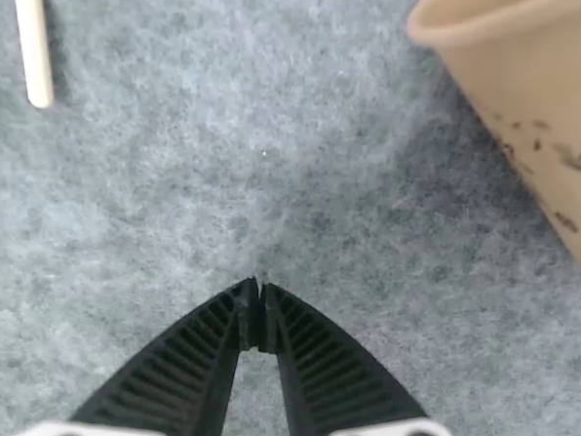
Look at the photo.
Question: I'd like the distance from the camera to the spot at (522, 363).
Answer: 14.1 cm

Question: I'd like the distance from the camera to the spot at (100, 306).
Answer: 13.0 cm

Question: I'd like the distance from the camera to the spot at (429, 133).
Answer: 11.9 cm

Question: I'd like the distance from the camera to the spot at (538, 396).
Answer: 14.5 cm

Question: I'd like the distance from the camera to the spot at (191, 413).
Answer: 8.0 cm

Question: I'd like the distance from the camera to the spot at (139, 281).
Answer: 12.8 cm

